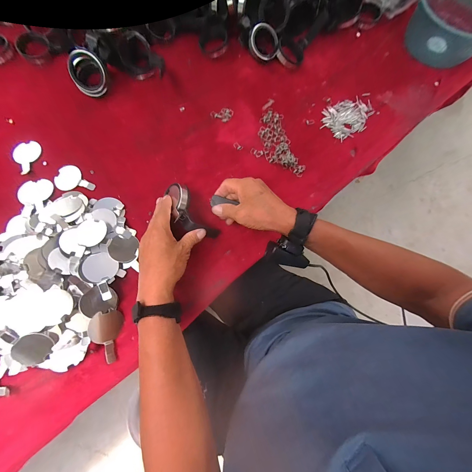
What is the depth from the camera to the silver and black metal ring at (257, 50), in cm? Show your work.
Edge pixels: (263, 22), (263, 62)
Real size across the view ≈ 9.3 cm
Size in the image = 62 - 22 = 40 px
Focal length ≈ 220 px
Distance = focal length · real size / size in the image = 220 · 9.3 / 40 = 51.2 cm
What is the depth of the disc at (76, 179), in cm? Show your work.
Edge pixels: (55, 186), (95, 185)
Real size across the view ≈ 8.3 cm
Size in the image = √((95 - 55)² + (186 - 185)²) = 40 px
Distance = focal length · real size / size in the image = 220 · 8.3 / 40 = 45.7 cm
